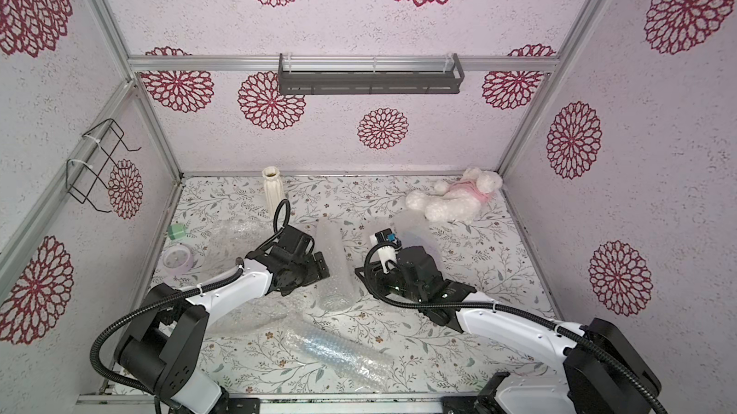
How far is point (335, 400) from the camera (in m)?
0.788
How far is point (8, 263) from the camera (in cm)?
58.0
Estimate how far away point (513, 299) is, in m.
0.936
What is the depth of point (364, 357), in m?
0.790
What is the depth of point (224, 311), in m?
0.538
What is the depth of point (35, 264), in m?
0.667
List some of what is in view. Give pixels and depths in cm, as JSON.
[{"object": "green cube", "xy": [176, 232], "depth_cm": 106.5}, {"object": "lilac tape roll", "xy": [178, 260], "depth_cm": 98.4}, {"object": "bubble wrapped item front", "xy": [368, 370], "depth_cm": 77.9}]
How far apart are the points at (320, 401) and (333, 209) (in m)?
0.568
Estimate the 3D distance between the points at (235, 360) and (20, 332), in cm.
42.4
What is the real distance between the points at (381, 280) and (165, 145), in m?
0.857
